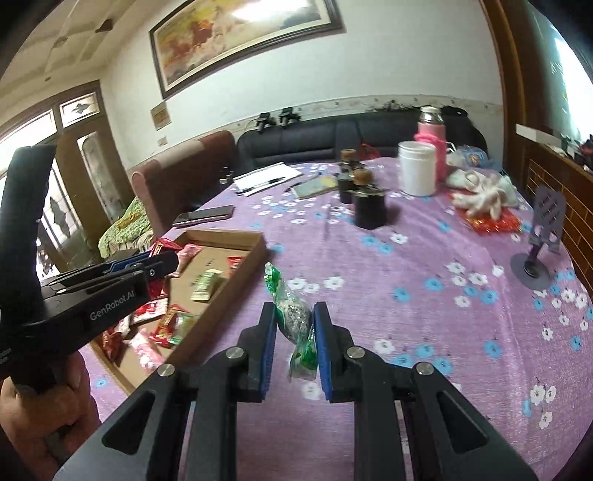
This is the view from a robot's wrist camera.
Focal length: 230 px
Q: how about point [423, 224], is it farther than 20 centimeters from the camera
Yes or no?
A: yes
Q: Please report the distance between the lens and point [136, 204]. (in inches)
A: Somewhere near 88.2 inches.
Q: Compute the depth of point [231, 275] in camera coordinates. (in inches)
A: Point [231, 275] sits about 11.3 inches away.
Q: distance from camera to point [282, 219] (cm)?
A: I'd estimate 45.9 centimeters.
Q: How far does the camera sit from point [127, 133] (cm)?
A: Approximately 219.9 centimeters.
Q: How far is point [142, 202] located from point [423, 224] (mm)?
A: My estimate is 1575 millimeters.
